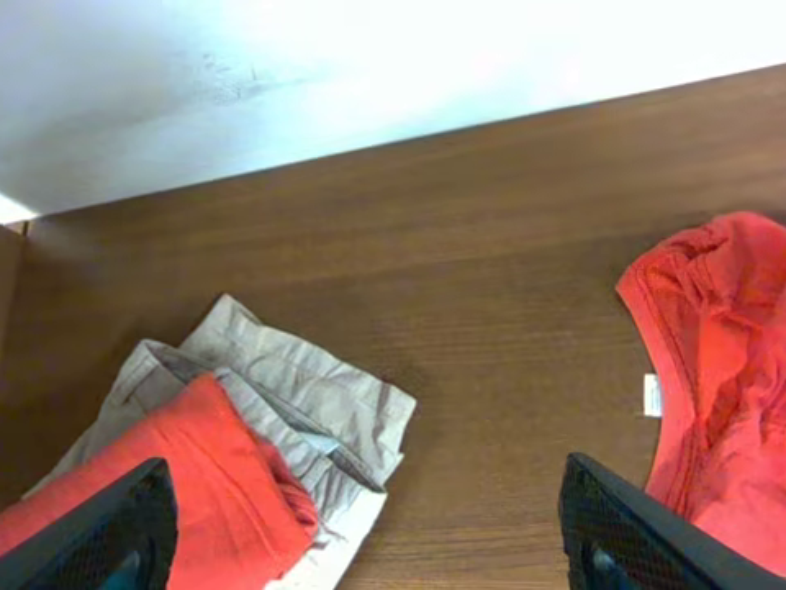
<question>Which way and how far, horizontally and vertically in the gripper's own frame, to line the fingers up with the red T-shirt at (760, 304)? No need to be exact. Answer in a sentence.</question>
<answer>You'd move 12 inches to the right and 4 inches down.</answer>
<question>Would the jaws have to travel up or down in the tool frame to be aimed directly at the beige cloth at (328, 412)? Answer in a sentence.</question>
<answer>Go down.</answer>
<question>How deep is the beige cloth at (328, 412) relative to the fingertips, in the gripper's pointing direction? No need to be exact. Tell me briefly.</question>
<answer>The beige cloth at (328, 412): 12 inches.</answer>
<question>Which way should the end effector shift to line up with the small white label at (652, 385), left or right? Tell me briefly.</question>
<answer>Right, judging by the image.</answer>
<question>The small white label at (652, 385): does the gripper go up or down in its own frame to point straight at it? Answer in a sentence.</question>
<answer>Go down.</answer>
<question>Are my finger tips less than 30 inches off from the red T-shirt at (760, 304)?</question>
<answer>Yep.</answer>
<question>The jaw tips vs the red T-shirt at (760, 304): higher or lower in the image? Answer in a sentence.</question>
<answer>In the image, the jaw tips appear lower than the red T-shirt at (760, 304).</answer>
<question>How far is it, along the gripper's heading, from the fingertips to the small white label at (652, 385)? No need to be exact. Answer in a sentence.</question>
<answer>I'd say 11 inches.</answer>
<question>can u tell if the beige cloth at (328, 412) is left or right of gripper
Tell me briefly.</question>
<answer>Easy: left.</answer>
